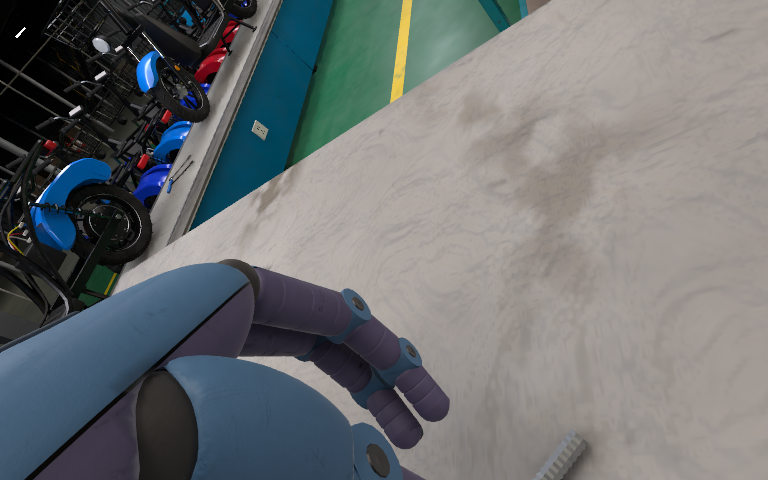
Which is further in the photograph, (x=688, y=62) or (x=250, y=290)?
(x=688, y=62)

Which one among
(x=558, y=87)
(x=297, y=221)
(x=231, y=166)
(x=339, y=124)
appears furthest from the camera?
(x=339, y=124)

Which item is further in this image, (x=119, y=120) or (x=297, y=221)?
(x=119, y=120)

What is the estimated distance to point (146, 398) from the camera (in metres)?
0.077

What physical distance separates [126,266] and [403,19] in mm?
2086

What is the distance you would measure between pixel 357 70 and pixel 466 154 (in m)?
2.685

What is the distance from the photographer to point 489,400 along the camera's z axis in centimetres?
23.7

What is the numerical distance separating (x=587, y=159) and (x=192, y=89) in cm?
305.1

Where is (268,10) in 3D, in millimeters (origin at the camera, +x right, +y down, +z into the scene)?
(-817, -1623, 3274)

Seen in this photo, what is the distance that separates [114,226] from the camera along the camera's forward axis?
212.4 cm

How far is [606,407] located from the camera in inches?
7.85

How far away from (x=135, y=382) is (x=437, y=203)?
0.926 ft

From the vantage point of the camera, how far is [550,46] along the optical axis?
345 mm

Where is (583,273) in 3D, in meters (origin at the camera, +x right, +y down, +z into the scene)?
(0.102, 0.017, 0.237)

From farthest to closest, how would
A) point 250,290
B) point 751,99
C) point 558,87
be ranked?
point 558,87
point 751,99
point 250,290

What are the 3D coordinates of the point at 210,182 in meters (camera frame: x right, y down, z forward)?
(-0.858, -0.284, 2.288)

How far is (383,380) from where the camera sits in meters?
0.196

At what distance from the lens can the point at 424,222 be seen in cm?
34.2

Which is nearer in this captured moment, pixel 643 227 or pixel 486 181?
pixel 643 227

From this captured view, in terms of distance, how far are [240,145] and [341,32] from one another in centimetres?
142.3

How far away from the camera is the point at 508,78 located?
1.181 ft

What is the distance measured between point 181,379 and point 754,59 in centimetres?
29.2

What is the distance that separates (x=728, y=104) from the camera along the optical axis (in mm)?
230
